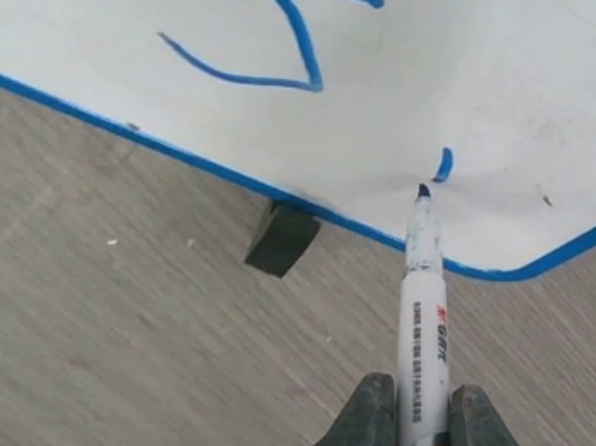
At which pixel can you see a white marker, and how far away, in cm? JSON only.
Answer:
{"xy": [423, 313], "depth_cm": 15.2}

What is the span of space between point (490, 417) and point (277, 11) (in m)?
0.089

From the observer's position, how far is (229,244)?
9.90 inches

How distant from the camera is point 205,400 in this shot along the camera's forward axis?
264 mm

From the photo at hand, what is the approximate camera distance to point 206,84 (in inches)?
7.27

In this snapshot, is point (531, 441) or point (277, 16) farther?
point (531, 441)

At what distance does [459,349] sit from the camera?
0.868 feet

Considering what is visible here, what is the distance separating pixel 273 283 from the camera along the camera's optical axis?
25.5 centimetres

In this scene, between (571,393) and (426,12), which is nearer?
(426,12)

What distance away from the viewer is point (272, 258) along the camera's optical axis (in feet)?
0.756

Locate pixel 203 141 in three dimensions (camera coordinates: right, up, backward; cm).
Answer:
(-2.4, 2.1, -20.8)

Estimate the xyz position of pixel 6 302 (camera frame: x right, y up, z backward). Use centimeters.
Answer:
(-9.0, -2.6, -25.2)

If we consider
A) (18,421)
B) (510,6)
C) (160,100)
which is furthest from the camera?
(18,421)

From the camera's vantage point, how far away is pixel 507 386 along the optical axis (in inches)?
10.61

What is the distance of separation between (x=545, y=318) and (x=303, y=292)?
9.0 centimetres

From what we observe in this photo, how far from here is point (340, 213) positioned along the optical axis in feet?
0.722

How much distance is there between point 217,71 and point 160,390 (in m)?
0.127

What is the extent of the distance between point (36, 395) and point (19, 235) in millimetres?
54
